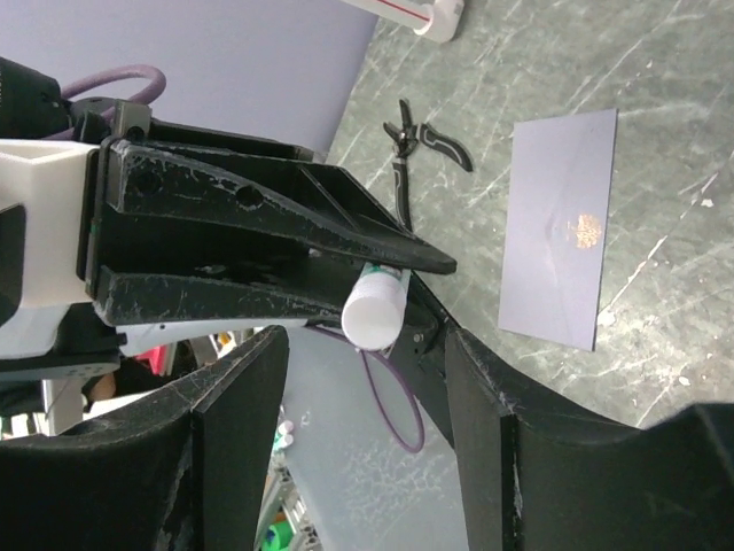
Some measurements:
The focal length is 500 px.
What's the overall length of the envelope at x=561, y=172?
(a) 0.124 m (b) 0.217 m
b
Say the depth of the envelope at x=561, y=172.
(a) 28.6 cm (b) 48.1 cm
b
